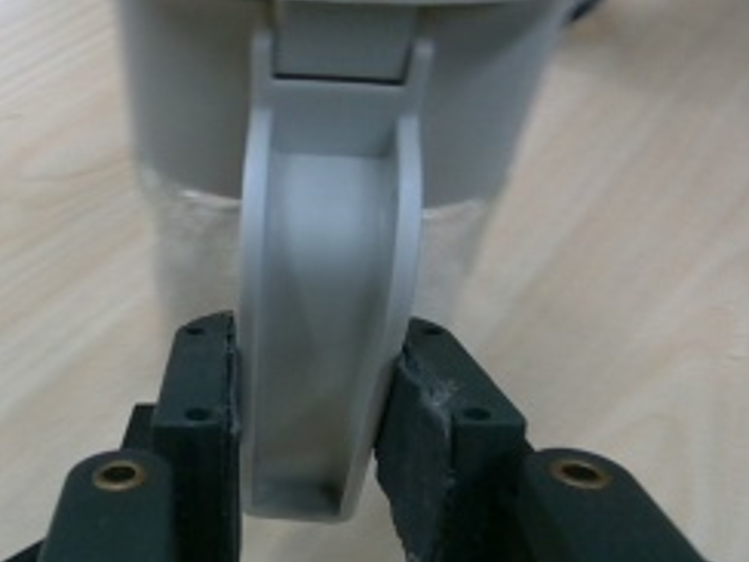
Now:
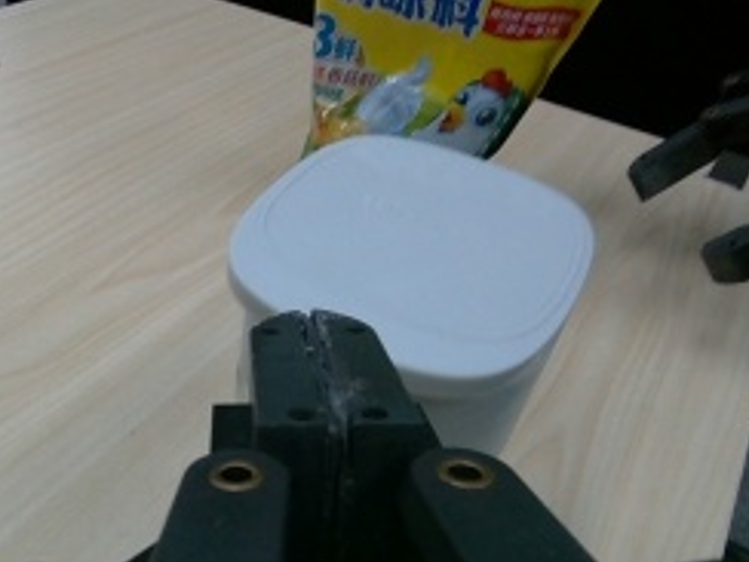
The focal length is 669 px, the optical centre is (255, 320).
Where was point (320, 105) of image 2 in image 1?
out of view
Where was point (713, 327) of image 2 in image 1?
out of view
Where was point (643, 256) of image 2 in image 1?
out of view
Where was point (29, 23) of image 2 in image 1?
out of view
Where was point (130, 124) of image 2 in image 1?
out of view
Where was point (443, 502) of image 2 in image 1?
on the gripper
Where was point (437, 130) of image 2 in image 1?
out of view
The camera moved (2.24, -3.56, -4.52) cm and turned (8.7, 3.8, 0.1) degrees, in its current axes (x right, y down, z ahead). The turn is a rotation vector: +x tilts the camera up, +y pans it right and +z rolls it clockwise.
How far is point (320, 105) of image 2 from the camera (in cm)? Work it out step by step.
Same point in image 1: out of view, so can't triangulate
Depth by eye ≈ 32.2 cm
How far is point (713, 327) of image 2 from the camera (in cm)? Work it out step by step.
Same point in image 1: out of view, so can't triangulate
Depth by eye ≈ 31.3 cm
